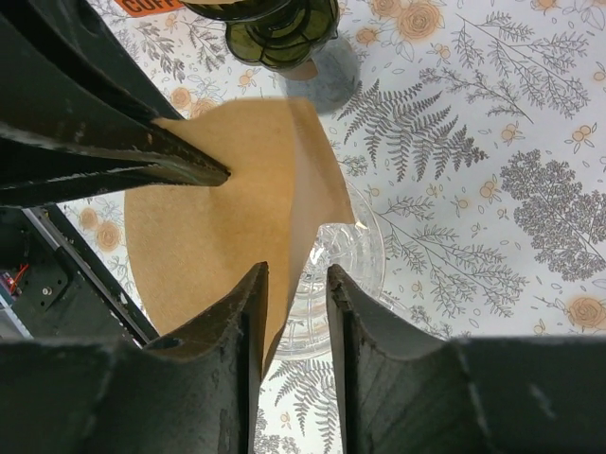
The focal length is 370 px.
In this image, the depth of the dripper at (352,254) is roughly 397 mm.
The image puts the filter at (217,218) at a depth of 170 mm.
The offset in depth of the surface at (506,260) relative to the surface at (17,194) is 234 mm.
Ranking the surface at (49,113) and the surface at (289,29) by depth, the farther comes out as the surface at (289,29).
